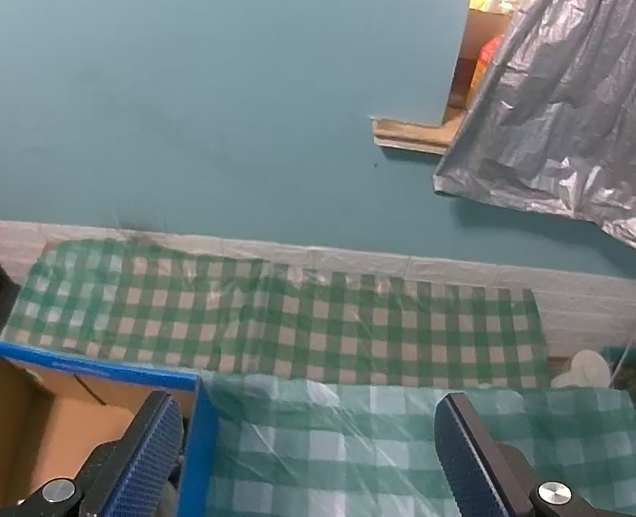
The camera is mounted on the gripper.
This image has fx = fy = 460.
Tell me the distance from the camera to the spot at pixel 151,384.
~35.5 centimeters
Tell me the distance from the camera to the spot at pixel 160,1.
~54.9 centimeters
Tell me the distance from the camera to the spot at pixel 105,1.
~54.4 centimeters
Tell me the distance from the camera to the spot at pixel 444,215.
~82.6 centimeters
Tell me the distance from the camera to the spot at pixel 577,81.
~53.8 centimeters
